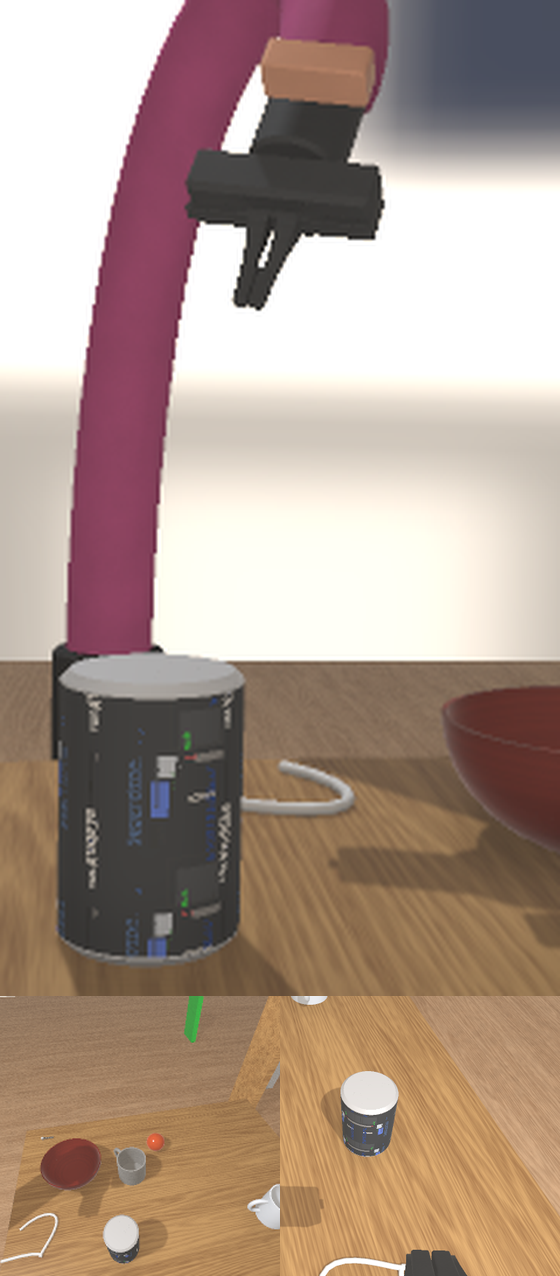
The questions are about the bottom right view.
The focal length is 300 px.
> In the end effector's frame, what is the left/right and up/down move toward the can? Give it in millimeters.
left by 52 / up by 81
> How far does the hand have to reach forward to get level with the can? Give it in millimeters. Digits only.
246
